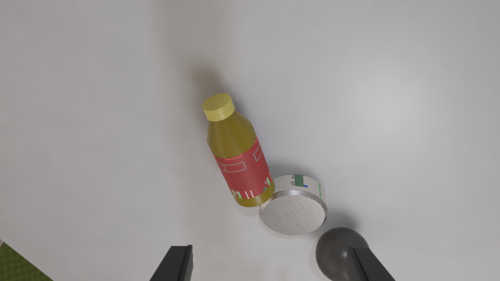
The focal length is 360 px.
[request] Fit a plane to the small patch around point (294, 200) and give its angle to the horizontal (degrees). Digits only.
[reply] 0
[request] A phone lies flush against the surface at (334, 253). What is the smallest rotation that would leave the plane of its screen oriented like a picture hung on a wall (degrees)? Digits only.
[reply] 27
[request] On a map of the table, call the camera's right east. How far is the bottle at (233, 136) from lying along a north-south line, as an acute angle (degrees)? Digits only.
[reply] 22
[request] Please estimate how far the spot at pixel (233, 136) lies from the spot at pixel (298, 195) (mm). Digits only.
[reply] 118
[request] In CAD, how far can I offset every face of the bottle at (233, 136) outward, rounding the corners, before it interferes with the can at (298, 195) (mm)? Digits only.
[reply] 5
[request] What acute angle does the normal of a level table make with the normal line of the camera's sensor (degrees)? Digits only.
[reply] 39
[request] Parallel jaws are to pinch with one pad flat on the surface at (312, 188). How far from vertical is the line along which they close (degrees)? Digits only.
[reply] 90
